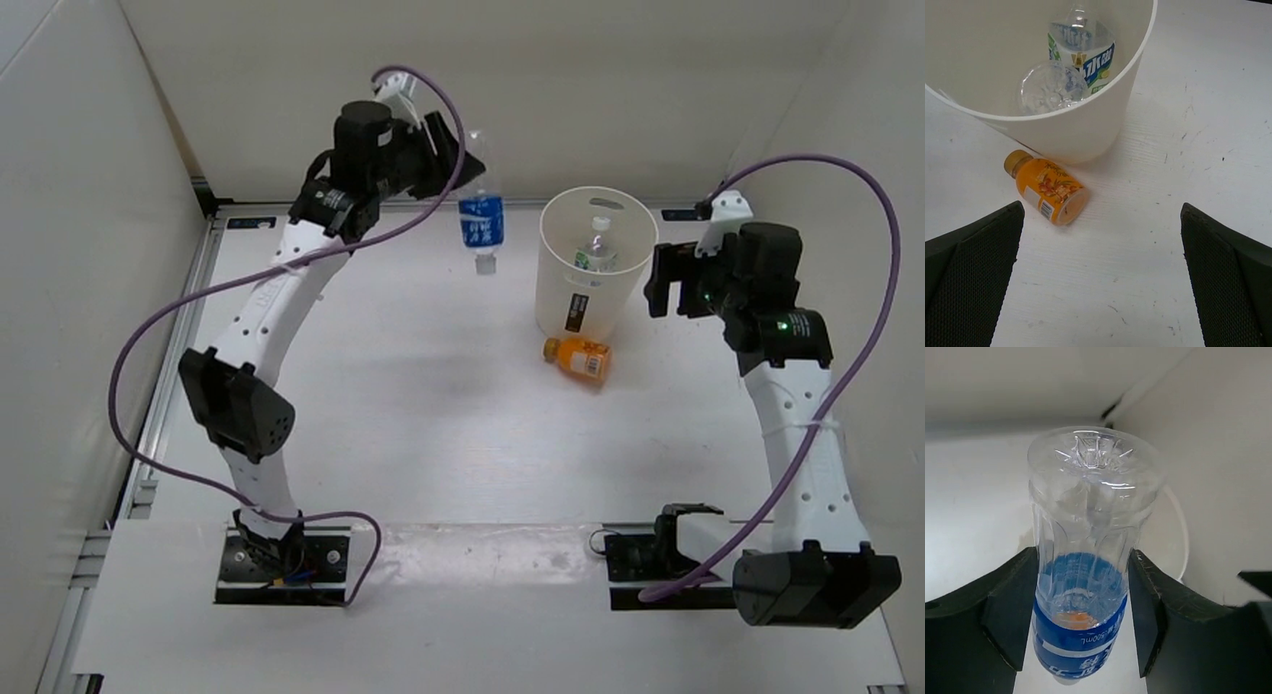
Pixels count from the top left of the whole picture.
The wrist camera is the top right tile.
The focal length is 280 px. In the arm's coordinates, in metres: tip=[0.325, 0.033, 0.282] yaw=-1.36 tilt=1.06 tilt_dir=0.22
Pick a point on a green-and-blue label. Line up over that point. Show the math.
Green-and-blue label: pixel (1097, 65)
Going straight down, the gripper lands at: (1109, 220)
Gap right in the image ≈ -0.013 m
Gap up in the image ≈ 0.164 m
Image right, in the arm's axes = (cos(yaw), sin(yaw)) = (cos(-1.36), sin(-1.36)) = (0.209, -0.978)
Image up, in the arm's axes = (-sin(yaw), cos(yaw)) = (0.978, 0.209)
Move = gap right * image right + gap up * image up = -0.013 * (0.209, -0.978) + 0.164 * (0.978, 0.209) = (0.158, 0.047) m
Target = tip + move = (0.325, 0.033) + (0.158, 0.047) = (0.483, 0.080) m
Distance to move = sqrt(0.158^2 + 0.047^2) = 0.165 m
Lined up already (within 0.02 m)? 0.165 >= 0.02, so no
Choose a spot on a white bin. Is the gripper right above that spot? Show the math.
White bin: pixel (1062, 137)
Going straight down, the gripper lands at: (1109, 220)
Gap right in the image ≈ -0.039 m
Gap up in the image ≈ 0.068 m
Image right, in the arm's axes = (cos(yaw), sin(yaw)) = (cos(-1.36), sin(-1.36)) = (0.209, -0.978)
Image up, in the arm's axes = (-sin(yaw), cos(yaw)) = (0.978, 0.209)
Move = gap right * image right + gap up * image up = -0.039 * (0.209, -0.978) + 0.068 * (0.978, 0.209) = (0.058, 0.052) m
Target = tip + move = (0.325, 0.033) + (0.058, 0.052) = (0.383, 0.085) m
Distance to move = sqrt(0.058^2 + 0.052^2) = 0.078 m
Lined up (within 0.02 m)? 0.078 >= 0.02, so no
